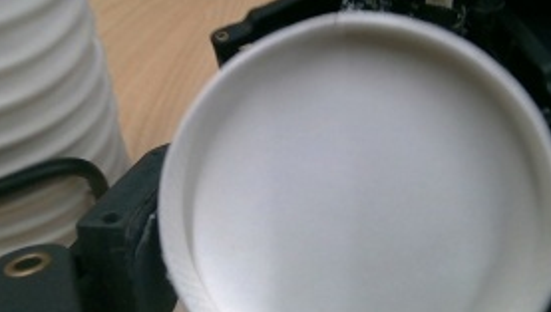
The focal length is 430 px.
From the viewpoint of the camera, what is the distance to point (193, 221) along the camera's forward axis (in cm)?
8.0

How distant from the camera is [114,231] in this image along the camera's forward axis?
0.072 meters

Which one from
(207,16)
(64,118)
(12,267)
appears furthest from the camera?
(207,16)

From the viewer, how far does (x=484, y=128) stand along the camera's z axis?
7.3 centimetres

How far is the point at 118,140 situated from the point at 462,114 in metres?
0.153

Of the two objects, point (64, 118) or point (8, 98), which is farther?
point (64, 118)

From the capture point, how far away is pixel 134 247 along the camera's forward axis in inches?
2.94

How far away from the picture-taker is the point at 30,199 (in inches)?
6.09

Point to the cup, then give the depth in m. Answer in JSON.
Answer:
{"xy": [365, 201], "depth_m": 0.078}

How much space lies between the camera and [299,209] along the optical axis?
0.260 feet

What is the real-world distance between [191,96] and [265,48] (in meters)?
0.304

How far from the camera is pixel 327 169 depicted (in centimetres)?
7.8

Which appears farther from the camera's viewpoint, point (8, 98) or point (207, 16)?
point (207, 16)

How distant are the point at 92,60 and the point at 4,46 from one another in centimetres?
3.6

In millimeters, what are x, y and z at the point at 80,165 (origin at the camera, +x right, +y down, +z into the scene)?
(-67, 3, 154)

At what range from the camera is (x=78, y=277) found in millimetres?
74

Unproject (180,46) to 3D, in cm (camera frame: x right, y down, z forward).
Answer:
(-9.0, -10.5, 41.5)

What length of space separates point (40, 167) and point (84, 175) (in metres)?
0.015
